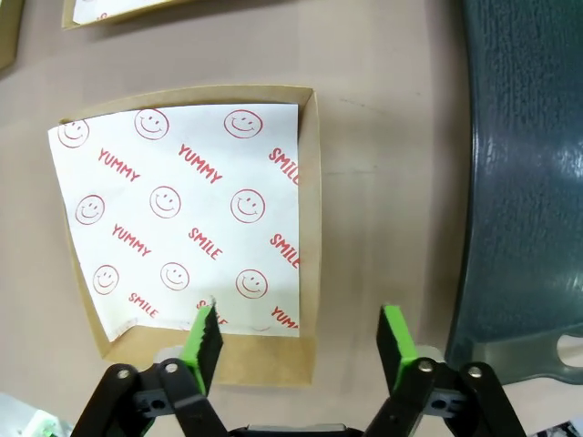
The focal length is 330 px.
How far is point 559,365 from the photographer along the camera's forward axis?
157mm

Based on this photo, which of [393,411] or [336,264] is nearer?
[393,411]

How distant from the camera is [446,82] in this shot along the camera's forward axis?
14.5cm

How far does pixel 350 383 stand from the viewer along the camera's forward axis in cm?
19.3

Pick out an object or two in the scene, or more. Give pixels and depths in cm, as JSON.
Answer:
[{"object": "dark tray", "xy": [527, 137], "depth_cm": 14.2}, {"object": "empty box", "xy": [181, 200], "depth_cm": 16.4}]

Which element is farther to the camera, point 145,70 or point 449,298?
point 449,298

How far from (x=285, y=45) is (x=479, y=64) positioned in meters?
0.10

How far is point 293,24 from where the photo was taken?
144 mm

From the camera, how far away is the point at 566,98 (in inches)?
5.23

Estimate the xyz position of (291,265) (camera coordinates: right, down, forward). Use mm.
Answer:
(0, 21, 175)

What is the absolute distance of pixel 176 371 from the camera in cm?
9.2

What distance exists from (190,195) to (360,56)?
11.0 cm

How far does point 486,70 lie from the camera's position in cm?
13.5

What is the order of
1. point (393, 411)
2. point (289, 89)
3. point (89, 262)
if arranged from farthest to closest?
point (89, 262) > point (289, 89) > point (393, 411)

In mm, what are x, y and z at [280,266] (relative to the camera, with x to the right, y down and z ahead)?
(-6, 21, 176)

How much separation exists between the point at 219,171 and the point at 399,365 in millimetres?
120

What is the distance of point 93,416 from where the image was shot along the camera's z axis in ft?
0.23

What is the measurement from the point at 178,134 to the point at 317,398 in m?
0.18
